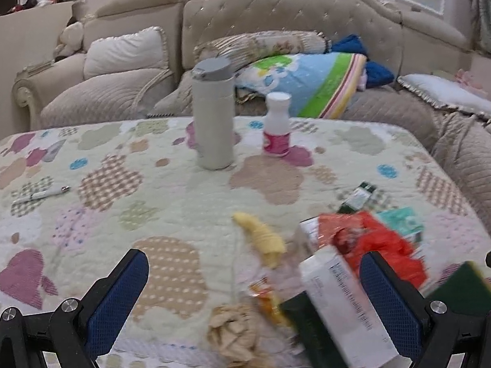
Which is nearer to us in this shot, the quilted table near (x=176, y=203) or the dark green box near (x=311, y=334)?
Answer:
The dark green box
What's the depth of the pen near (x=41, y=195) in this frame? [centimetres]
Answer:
33.6 cm
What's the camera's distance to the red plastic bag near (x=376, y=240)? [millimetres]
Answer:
213 mm
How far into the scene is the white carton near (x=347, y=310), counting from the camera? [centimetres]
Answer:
17.5 cm
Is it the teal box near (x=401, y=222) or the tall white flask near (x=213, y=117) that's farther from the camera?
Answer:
The tall white flask
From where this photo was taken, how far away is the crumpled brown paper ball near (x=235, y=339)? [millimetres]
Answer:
177 mm
